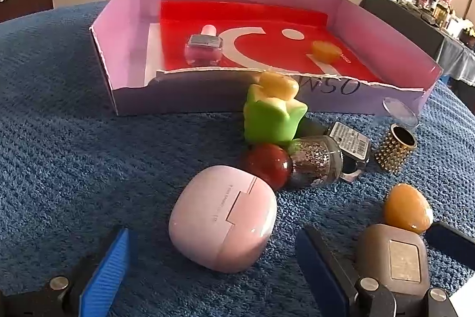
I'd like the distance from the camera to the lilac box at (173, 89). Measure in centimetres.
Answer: 16.3 cm
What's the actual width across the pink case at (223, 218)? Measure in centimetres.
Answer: 4.4 cm
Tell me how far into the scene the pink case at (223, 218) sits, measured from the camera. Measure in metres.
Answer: 0.110 m
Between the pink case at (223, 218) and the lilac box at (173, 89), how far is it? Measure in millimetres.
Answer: 92 mm
